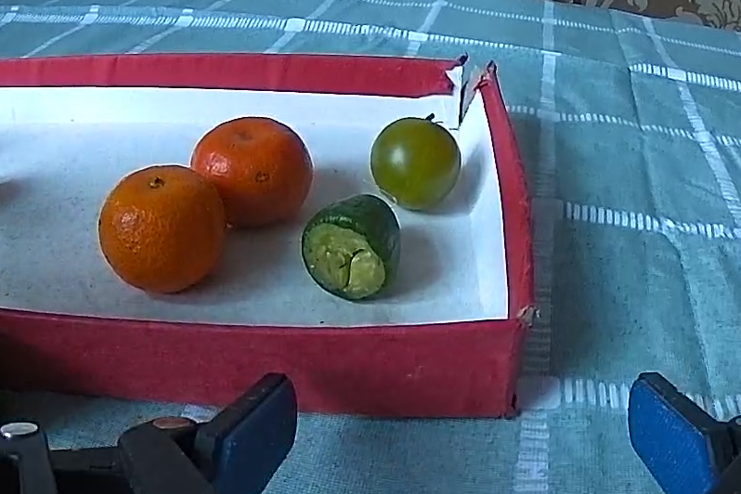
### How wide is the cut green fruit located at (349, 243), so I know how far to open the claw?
Around 3.1 centimeters

